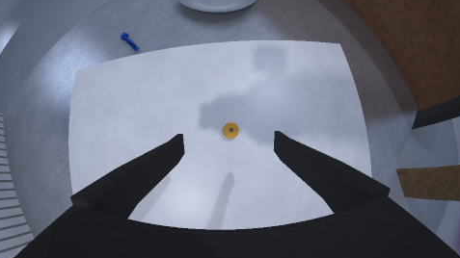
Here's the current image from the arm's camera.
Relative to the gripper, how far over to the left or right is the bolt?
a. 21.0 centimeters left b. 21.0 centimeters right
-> a. 21.0 centimeters left
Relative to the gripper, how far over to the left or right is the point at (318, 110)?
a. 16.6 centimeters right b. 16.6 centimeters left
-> a. 16.6 centimeters right
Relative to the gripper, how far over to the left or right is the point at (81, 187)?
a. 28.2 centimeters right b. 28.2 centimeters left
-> b. 28.2 centimeters left
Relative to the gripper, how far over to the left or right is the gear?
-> 0.7 centimeters right
